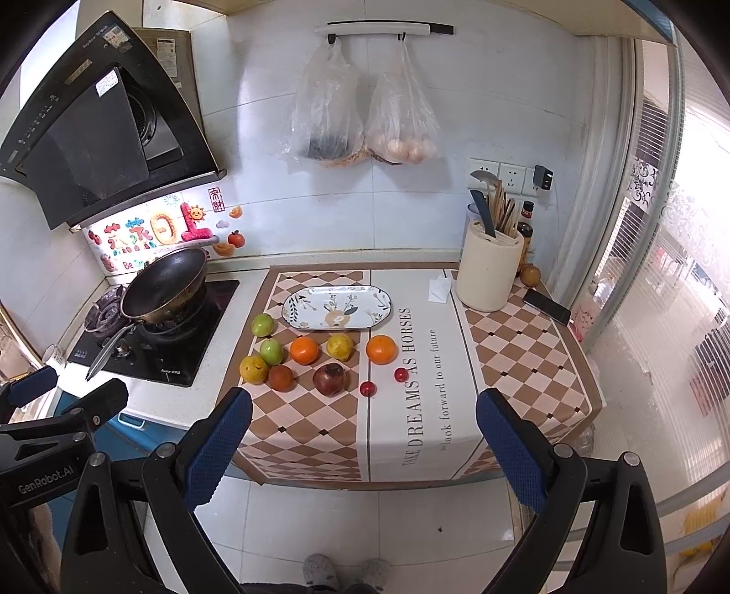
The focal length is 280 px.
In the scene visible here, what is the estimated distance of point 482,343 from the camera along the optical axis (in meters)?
0.630

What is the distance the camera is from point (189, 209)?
0.742 m

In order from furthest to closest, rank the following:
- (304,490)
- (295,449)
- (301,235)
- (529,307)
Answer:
(304,490) > (301,235) > (529,307) > (295,449)

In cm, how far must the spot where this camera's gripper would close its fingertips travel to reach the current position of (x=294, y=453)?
48.2

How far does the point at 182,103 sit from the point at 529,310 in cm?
101.8

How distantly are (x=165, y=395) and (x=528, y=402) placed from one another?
0.836 m

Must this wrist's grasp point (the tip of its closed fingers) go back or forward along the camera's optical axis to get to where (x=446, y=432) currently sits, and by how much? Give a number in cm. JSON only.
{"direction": "forward", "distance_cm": 35.1}

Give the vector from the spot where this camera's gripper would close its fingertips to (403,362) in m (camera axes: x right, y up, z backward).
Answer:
(0.087, -0.077, -0.479)

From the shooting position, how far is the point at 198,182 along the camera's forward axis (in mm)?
598

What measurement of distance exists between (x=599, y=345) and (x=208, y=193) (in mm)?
1283

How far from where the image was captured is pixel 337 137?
0.537 meters

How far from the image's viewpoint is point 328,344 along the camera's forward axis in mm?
599

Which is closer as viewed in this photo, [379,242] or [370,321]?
[370,321]

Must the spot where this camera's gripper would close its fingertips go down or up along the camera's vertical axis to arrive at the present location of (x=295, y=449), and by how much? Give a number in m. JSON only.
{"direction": "down", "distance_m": 0.241}

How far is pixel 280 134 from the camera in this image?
60.7cm

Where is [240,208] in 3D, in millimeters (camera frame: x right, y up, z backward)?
(-369, 308, -756)

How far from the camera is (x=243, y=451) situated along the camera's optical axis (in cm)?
52.9

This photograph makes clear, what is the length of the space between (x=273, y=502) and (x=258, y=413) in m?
0.817

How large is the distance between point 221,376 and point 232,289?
0.330 m

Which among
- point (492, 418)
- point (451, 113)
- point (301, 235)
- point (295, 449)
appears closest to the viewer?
point (492, 418)

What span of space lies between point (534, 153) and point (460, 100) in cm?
26.6

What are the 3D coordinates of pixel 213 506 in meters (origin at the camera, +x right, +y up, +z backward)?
(-0.703, -0.921, -0.945)

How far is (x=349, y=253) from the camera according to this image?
34.05 inches

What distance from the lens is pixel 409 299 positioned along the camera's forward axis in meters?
0.755

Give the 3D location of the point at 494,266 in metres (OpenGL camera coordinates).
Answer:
(0.310, 0.104, -0.609)

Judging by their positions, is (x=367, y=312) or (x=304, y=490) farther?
(x=304, y=490)
